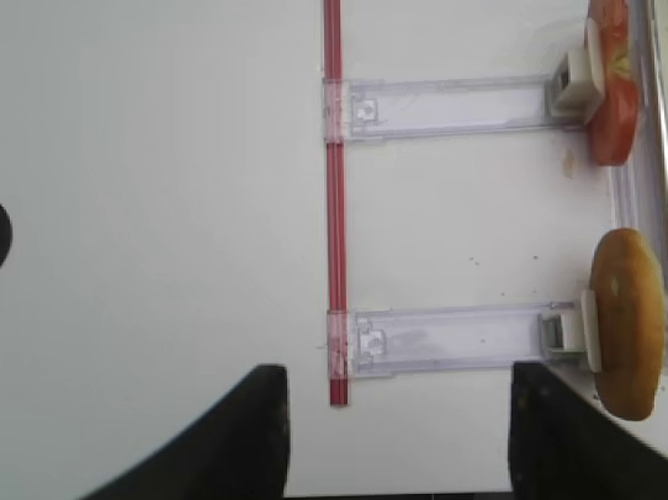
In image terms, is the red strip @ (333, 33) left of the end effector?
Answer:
yes
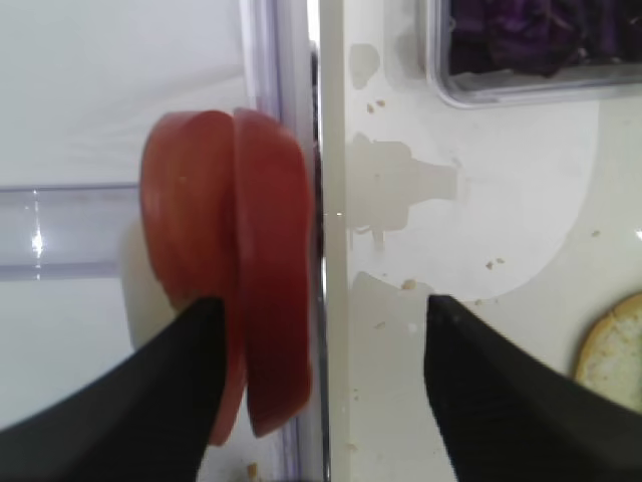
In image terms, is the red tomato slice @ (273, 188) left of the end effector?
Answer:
yes
